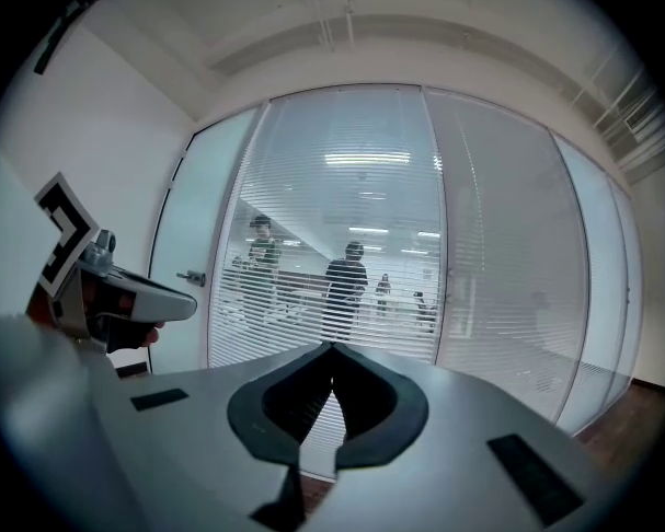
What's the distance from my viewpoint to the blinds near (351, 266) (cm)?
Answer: 60.9 centimetres from the camera.
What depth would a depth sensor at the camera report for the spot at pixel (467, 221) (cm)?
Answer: Its depth is about 53.2 centimetres.
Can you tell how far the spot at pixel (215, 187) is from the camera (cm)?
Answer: I'd estimate 83.5 centimetres.
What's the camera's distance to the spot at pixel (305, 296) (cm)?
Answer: Somewhere near 63.3 centimetres.
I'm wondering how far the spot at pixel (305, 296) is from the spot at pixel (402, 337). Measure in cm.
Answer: Just about 39.2 centimetres.
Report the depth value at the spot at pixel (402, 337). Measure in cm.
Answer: Close to 54.1 centimetres.
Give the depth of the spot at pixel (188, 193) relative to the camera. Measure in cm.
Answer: Around 91.3 centimetres.
